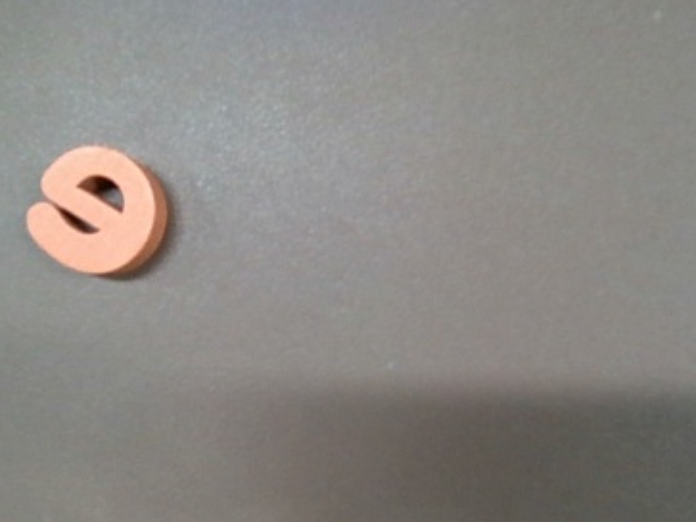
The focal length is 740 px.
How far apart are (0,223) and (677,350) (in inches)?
5.79

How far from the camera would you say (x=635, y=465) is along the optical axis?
15.0 cm

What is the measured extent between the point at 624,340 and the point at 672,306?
0.039 ft

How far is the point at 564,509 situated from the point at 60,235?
0.12 meters

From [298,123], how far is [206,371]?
2.21 inches

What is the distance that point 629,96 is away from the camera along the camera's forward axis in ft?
0.51

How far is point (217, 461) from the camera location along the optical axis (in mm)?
157

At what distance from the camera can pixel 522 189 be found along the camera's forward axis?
15.5 cm

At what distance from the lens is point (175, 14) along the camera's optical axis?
164mm

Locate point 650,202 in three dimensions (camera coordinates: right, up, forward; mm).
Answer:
(62, 12, 153)

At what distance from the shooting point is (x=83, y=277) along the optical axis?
16.2 cm

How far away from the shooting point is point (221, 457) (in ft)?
0.52

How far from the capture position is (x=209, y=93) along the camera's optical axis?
0.533 ft

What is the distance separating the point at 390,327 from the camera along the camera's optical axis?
0.16 meters

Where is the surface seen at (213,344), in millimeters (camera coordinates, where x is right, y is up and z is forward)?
(-29, -18, 159)

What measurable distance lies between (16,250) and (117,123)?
0.04 m

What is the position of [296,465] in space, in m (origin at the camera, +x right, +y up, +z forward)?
(-0.011, -0.044, 0.156)

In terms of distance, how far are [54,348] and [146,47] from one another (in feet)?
0.22
